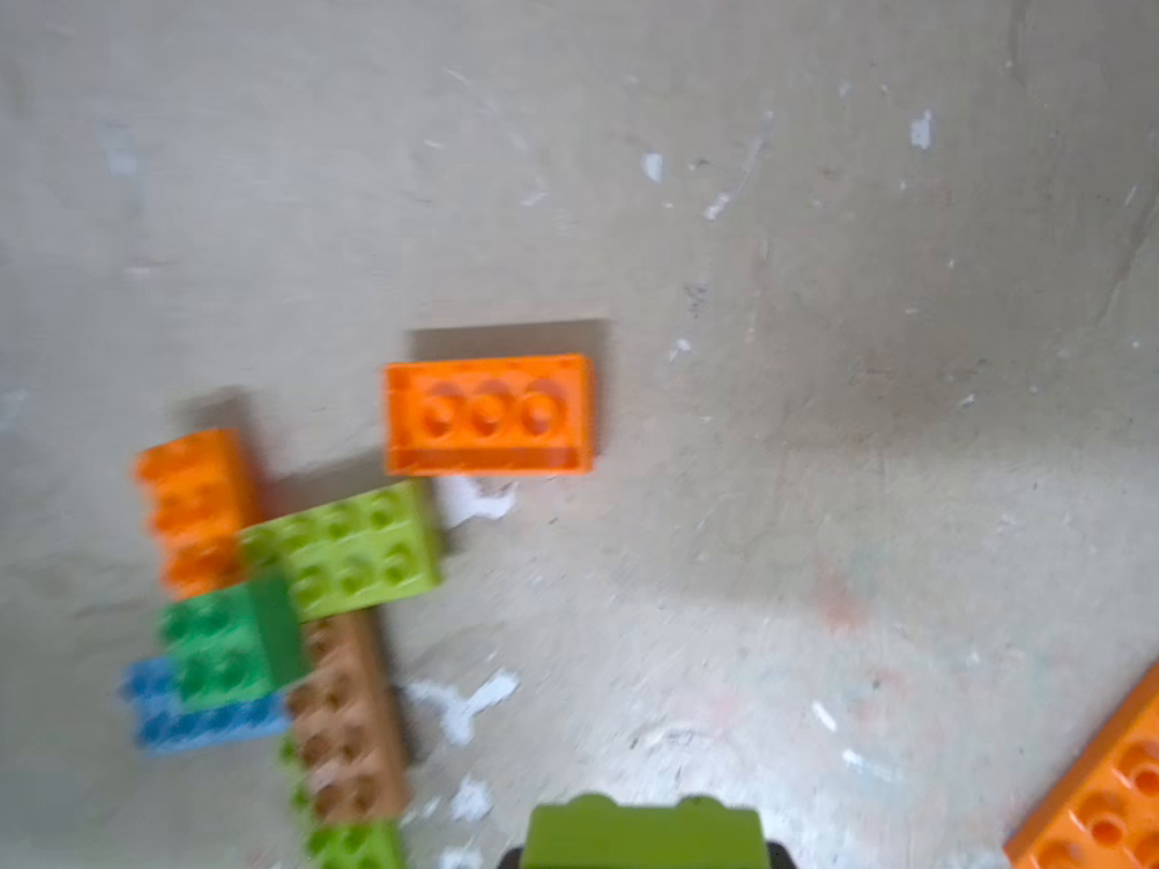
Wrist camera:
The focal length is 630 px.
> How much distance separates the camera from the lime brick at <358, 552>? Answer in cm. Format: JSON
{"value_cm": 19.7}
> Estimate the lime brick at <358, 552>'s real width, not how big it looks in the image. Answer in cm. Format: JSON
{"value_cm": 3.2}
